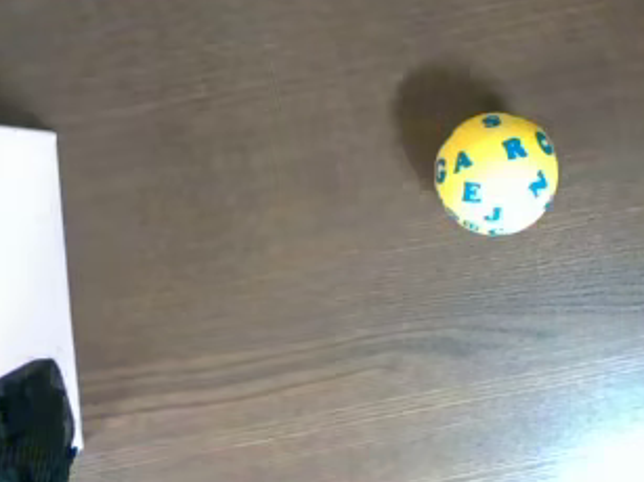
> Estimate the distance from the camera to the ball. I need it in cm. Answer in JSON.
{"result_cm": 34.5}
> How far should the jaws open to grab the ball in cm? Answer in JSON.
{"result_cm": 6.3}
